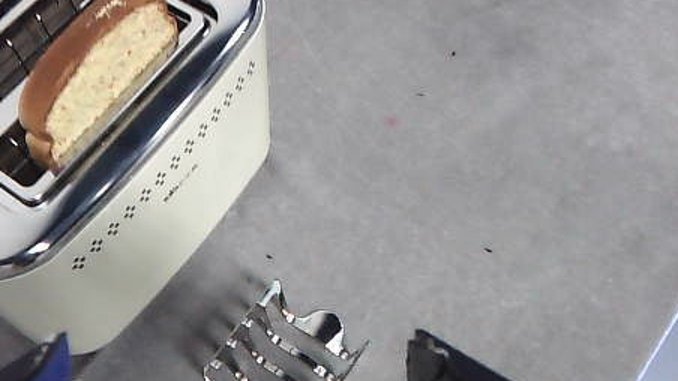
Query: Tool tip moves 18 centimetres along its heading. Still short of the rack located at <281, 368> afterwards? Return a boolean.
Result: true
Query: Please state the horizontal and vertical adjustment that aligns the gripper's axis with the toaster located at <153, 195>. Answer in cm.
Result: Go 5.0 centimetres to the left and 5.6 centimetres down.
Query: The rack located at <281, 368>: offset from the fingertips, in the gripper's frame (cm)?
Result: The hand-frame displacement from the fingertips to the rack located at <281, 368> is 3.0 centimetres to the right, 19.9 centimetres down and 30.4 centimetres forward.
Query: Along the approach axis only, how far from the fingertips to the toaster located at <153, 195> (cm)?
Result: 26.4 centimetres ahead.
